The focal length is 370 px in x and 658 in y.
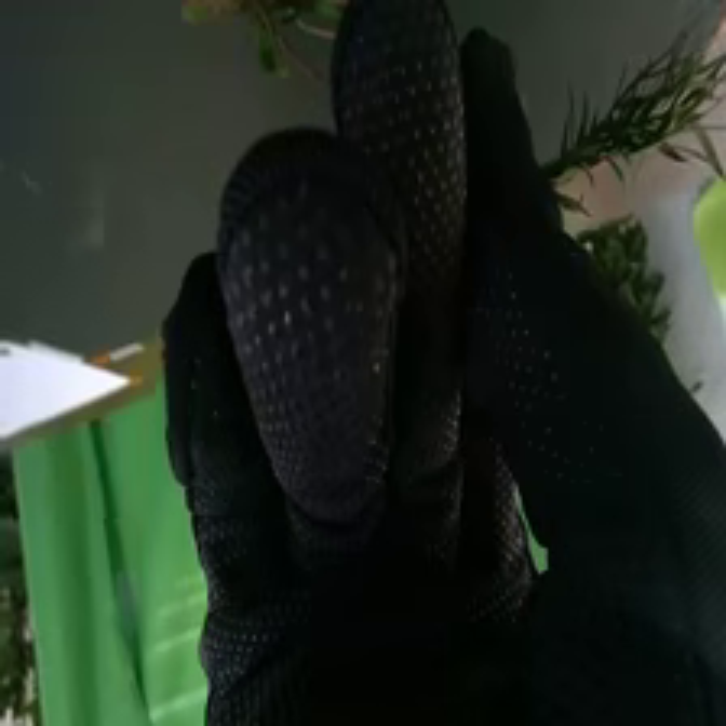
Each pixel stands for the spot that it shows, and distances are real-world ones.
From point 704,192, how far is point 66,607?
10.303 feet

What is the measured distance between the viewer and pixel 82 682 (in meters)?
1.179

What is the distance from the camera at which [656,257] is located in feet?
7.519

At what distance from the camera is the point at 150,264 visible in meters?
0.216

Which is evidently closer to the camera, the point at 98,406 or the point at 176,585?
the point at 98,406

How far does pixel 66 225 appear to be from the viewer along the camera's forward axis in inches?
6.68

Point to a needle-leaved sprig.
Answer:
(640,118)

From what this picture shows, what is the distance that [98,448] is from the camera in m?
1.241

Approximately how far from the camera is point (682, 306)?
7.229ft

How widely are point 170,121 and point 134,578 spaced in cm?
134.8

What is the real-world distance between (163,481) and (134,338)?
110.9 centimetres

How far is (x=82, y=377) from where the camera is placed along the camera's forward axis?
30.3 cm

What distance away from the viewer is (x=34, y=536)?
119.7 cm

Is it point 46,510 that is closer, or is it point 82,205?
point 82,205

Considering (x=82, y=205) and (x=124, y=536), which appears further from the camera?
(x=124, y=536)

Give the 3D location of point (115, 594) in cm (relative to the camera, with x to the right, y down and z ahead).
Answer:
(-83.4, 43.7, 120.3)

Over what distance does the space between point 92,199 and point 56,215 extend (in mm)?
15

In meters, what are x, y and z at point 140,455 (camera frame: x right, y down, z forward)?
(-0.768, 0.182, 1.239)
